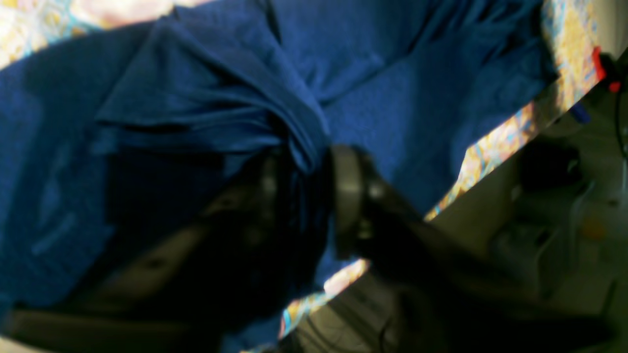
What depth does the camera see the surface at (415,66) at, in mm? It's roughly 187 millimeters from the lens.
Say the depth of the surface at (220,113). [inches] Estimated at 4.7 inches.
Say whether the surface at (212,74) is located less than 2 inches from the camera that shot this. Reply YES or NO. NO.
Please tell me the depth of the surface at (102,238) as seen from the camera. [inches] Approximately 4.4 inches.
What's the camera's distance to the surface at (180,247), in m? About 0.065 meters from the camera.
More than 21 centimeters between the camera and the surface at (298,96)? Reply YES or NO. NO.
